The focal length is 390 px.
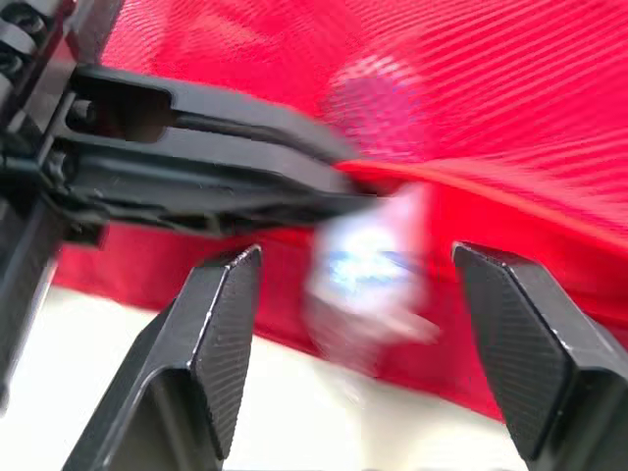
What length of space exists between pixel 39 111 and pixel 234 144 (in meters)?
0.038

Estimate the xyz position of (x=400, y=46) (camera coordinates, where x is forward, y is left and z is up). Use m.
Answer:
(0.152, -0.034, 0.073)

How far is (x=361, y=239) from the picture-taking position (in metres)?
0.099

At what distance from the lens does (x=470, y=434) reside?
104 millimetres

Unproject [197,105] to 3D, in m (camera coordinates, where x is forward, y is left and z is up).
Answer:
(0.085, 0.026, 0.028)

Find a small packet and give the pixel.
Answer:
(368, 270)

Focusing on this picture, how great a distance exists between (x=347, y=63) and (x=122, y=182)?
4.38 inches

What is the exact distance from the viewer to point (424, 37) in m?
0.152

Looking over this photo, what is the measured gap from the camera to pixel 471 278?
0.087m

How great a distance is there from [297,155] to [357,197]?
0.019 m

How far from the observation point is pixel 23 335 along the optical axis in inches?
3.08

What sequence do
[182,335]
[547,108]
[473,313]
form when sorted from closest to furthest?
1. [182,335]
2. [473,313]
3. [547,108]

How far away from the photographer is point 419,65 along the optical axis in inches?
5.70

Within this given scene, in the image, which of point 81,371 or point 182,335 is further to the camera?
point 81,371

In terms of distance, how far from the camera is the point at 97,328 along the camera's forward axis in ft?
0.467

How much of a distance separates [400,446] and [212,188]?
88mm

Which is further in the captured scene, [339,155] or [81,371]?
[81,371]

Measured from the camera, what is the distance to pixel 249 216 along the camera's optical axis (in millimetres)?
89
